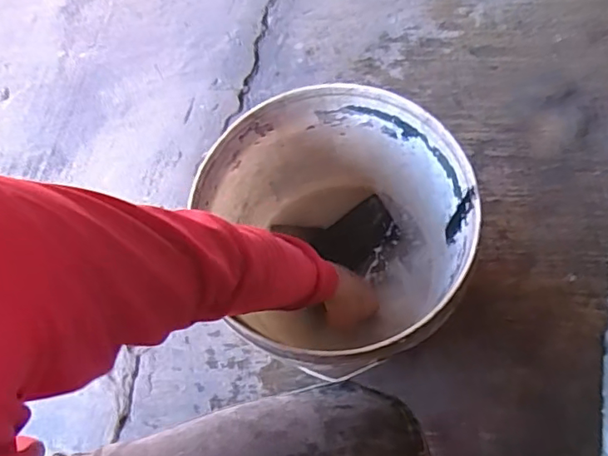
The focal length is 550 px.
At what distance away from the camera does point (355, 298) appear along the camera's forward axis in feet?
2.317

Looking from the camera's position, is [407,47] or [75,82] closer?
[407,47]

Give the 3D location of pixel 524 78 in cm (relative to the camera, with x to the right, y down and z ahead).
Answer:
(38.1, -25.8, 93.7)

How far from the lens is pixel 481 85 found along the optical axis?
94.7cm

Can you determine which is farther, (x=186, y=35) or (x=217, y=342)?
(x=186, y=35)

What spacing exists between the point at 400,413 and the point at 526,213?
45.7cm

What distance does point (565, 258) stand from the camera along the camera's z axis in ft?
2.715

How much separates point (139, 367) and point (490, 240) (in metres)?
0.573

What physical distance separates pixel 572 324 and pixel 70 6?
1150 mm

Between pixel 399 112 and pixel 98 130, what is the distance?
0.664 meters

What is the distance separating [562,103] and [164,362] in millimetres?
773

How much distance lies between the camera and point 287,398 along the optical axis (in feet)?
1.874

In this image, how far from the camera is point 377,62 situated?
0.982 m

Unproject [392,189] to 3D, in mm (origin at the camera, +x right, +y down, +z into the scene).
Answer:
(129, -56, 796)

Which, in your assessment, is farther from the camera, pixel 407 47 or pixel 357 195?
pixel 407 47

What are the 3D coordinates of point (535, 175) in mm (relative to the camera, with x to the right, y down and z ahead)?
(378, -86, 882)

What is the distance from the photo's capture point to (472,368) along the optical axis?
0.798m

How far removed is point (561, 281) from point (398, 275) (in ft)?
0.865

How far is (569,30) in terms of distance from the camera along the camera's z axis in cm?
95.8

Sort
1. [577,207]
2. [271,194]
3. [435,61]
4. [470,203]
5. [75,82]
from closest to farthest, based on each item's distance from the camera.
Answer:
[470,203]
[271,194]
[577,207]
[435,61]
[75,82]

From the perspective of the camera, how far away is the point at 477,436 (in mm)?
760

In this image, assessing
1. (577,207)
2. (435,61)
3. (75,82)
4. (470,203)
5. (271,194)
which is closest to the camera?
(470,203)

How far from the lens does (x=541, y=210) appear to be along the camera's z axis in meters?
0.859
